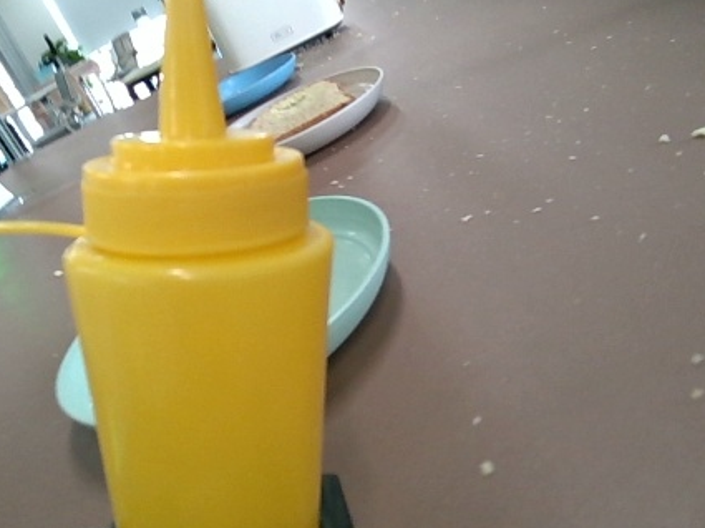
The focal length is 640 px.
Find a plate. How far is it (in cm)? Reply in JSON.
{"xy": [359, 226], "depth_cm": 37.1}
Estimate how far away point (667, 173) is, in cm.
30.9
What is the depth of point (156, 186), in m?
0.093
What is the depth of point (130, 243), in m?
0.096
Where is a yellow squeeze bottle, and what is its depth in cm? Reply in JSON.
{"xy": [201, 264], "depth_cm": 9.5}
